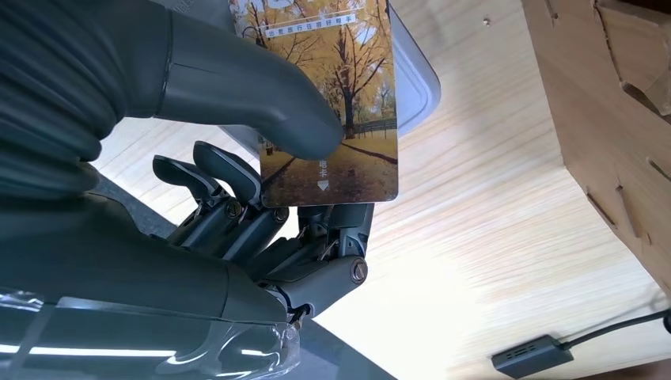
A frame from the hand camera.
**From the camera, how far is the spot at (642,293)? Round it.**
~32 centimeters

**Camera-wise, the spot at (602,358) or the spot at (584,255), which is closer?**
The spot at (584,255)

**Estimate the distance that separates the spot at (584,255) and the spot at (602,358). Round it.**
~23 centimeters

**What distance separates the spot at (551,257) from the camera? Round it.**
~28 centimeters

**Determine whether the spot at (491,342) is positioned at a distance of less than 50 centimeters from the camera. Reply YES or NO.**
YES

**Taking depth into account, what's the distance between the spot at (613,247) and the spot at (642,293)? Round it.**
~9 centimeters

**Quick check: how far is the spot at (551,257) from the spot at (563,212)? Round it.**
~5 centimeters

